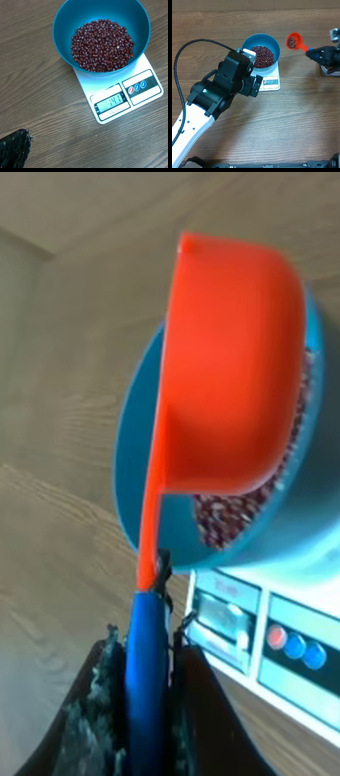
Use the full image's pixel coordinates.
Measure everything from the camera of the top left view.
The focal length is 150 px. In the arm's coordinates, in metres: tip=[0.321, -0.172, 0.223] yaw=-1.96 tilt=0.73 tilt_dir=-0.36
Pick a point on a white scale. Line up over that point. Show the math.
White scale: pixel (141, 95)
Going straight down, the gripper lands at: (105, 130)
Error right in the picture ≈ 0.073 m
Error up in the picture ≈ 0.070 m
Picture right, in the arm's axes = (cos(yaw), sin(yaw)) = (cos(-1.96), sin(-1.96)) = (-0.379, -0.925)
Picture up, in the arm's axes = (-sin(yaw), cos(yaw)) = (0.925, -0.379)
Move = error right × picture right + error up × picture up = 0.073 × (-0.379, -0.925) + 0.070 × (0.925, -0.379) = (0.037, -0.094) m
Target = tip + move = (0.321, -0.172) + (0.037, -0.094) = (0.358, -0.266) m
Length of the move = √(0.037² + (-0.094)²) = 0.101 m
Lined up before the move (within 0.02 m)? 0.101 ≥ 0.02, so no
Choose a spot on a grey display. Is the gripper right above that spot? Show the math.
Grey display: pixel (112, 101)
Going straight down, the gripper lands at: (105, 130)
Error right in the picture ≈ 0.015 m
Error up in the picture ≈ 0.057 m
Picture right, in the arm's axes = (cos(yaw), sin(yaw)) = (cos(-1.96), sin(-1.96)) = (-0.379, -0.925)
Picture up, in the arm's axes = (-sin(yaw), cos(yaw)) = (0.925, -0.379)
Move = error right × picture right + error up × picture up = 0.015 × (-0.379, -0.925) + 0.057 × (0.925, -0.379) = (0.047, -0.035) m
Target = tip + move = (0.321, -0.172) + (0.047, -0.035) = (0.368, -0.207) m
Length of the move = √(0.047² + (-0.035)²) = 0.059 m
Lined up (within 0.02 m)? 0.059 ≥ 0.02, so no
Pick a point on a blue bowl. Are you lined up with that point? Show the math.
Blue bowl: pixel (62, 28)
Going straight down, the gripper lands at: (105, 130)
Error right in the picture ≈ -0.082 m
Error up in the picture ≈ 0.184 m
Picture right, in the arm's axes = (cos(yaw), sin(yaw)) = (cos(-1.96), sin(-1.96)) = (-0.379, -0.925)
Picture up, in the arm's axes = (-sin(yaw), cos(yaw)) = (0.925, -0.379)
Move = error right × picture right + error up × picture up = -0.082 × (-0.379, -0.925) + 0.184 × (0.925, -0.379) = (0.201, 0.006) m
Target = tip + move = (0.321, -0.172) + (0.201, 0.006) = (0.522, -0.166) m
Length of the move = √(0.201² + 0.006²) = 0.201 m
Lined up (within 0.02 m)? 0.201 ≥ 0.02, so no
